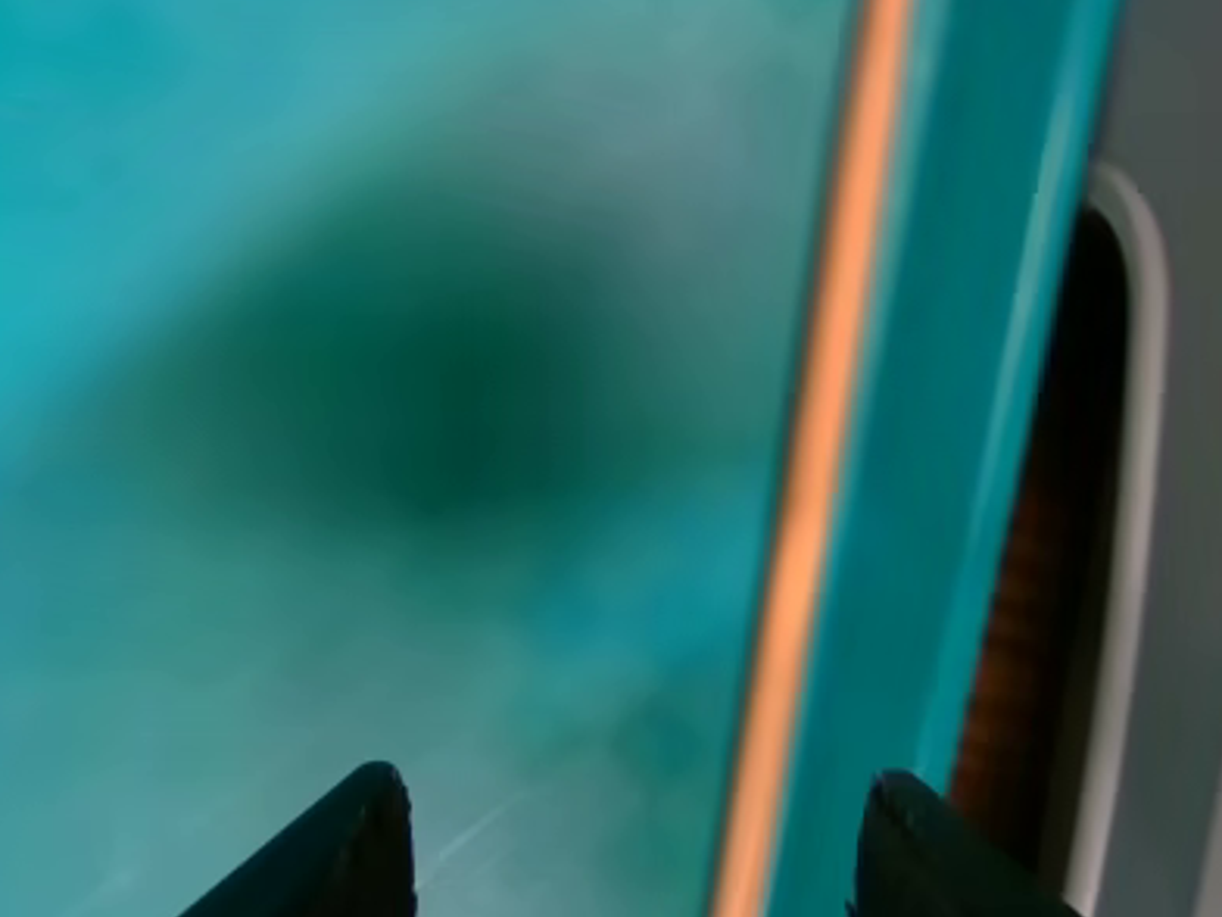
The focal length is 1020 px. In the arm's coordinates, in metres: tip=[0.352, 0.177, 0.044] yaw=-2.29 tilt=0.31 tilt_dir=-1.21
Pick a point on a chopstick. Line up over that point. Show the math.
Chopstick: pixel (812, 456)
Spot straight below the gripper: (580, 649)
Gap right in the picture ≈ 0.032 m
Gap up in the picture ≈ 0.027 m
Picture right, in the arm's axes = (cos(yaw), sin(yaw)) = (cos(-2.29), sin(-2.29)) = (-0.659, -0.752)
Picture up, in the arm's axes = (-sin(yaw), cos(yaw)) = (0.752, -0.659)
Move = gap right × picture right + gap up × picture up = 0.032 × (-0.659, -0.752) + 0.027 × (0.752, -0.659) = (-0.001, -0.042) m
New position = tip + move = (0.352, 0.177) + (-0.001, -0.042) = (0.351, 0.135) m
Length of the move = √((-0.001)² + (-0.042)²) = 0.042 m
Lined up before moving (within 0.02 m)? 0.042 ≥ 0.02, so no
